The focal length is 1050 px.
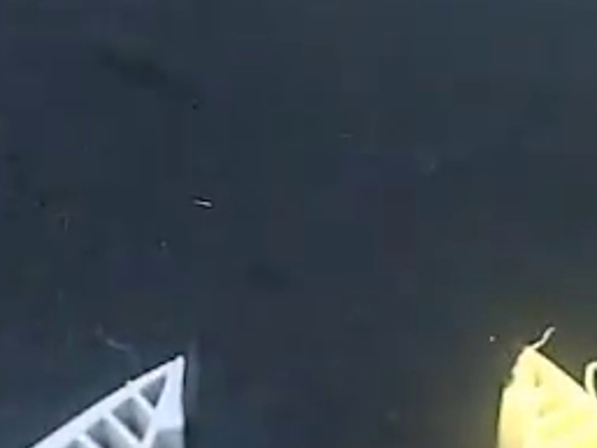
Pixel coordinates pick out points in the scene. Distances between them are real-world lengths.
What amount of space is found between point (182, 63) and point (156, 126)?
0.092 feet

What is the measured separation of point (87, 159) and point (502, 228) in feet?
0.366

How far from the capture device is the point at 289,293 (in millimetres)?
256

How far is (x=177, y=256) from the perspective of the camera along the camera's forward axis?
10.25 inches

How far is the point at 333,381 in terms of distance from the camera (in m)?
0.240

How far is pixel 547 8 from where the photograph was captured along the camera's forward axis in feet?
1.142

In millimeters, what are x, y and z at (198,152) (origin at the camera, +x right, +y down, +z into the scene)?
(-27, -19, 286)

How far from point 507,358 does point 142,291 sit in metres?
0.088

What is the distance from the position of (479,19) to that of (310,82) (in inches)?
2.63

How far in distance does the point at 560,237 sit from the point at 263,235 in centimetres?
7.9

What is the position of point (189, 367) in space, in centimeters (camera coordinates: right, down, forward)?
(-2.5, 3.3, 23.8)

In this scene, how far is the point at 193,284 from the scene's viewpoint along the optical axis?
25.5 cm

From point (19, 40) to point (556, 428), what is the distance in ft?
0.753

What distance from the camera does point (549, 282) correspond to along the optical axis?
267mm

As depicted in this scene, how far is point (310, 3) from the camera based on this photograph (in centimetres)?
33.6

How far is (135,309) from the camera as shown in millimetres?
248

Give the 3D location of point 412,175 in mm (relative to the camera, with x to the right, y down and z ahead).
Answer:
(31, -13, 289)

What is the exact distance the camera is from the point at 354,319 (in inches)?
9.95
